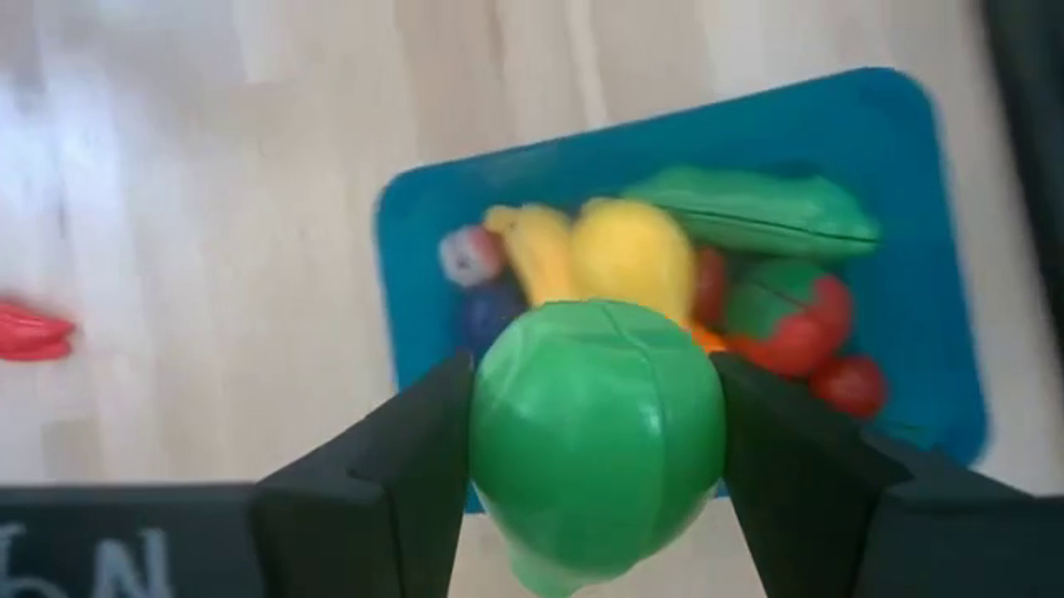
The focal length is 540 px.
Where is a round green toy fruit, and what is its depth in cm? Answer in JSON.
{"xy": [596, 417], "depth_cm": 8.5}
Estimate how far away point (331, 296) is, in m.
0.286
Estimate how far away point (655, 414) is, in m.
0.084
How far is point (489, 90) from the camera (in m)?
0.262
